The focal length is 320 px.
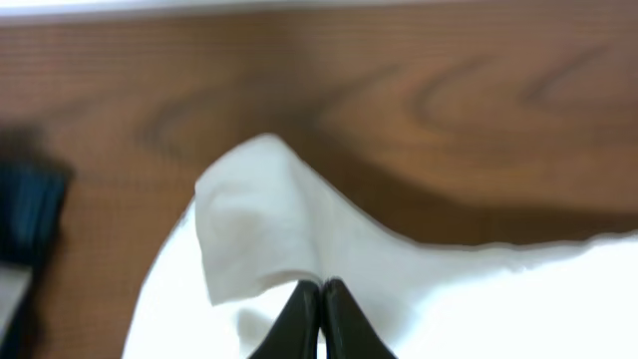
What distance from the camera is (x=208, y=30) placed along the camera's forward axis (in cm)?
25.1

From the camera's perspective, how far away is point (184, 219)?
220mm

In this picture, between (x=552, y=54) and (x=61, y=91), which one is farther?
(x=552, y=54)

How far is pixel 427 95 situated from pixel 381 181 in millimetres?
84

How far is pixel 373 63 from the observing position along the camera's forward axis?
0.263 meters

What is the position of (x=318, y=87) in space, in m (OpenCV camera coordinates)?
(-0.002, -0.073, 0.253)

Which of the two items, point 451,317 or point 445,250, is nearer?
point 451,317

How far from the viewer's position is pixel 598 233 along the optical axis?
0.259 metres

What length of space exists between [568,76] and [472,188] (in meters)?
0.146

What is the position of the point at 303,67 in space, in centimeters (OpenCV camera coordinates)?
(-1.3, -8.9, 25.5)

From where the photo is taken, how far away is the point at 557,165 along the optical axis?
26.7 centimetres

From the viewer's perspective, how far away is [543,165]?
26.5cm

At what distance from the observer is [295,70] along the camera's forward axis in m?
0.254

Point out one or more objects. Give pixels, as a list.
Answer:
- white cloth (253, 215)

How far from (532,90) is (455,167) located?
0.346 ft

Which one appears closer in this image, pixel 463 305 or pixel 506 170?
pixel 463 305

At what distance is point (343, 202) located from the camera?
0.236m

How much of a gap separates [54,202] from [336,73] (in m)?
0.212
